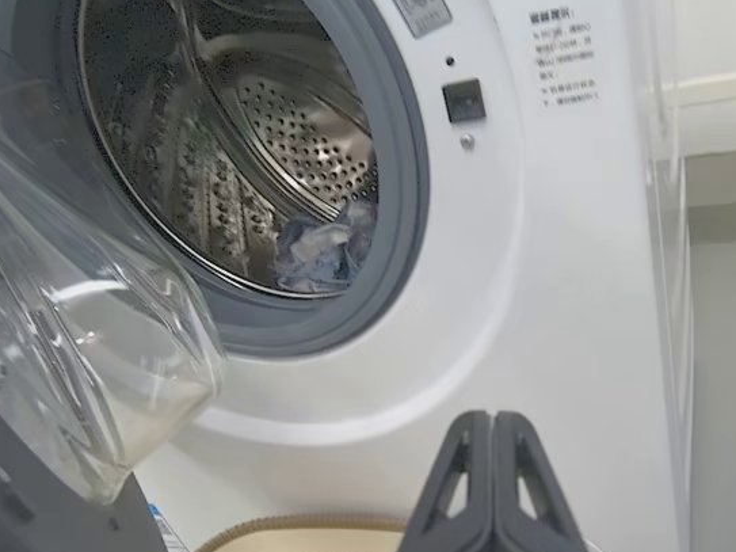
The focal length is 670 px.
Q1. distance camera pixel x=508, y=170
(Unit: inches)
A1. 14.8in

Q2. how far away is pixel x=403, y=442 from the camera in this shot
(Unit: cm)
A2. 49.4cm

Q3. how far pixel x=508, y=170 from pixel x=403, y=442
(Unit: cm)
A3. 22.7cm

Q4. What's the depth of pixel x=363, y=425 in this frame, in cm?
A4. 51.5cm

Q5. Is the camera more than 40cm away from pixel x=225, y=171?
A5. Yep

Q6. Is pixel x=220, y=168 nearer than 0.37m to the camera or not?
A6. Nope

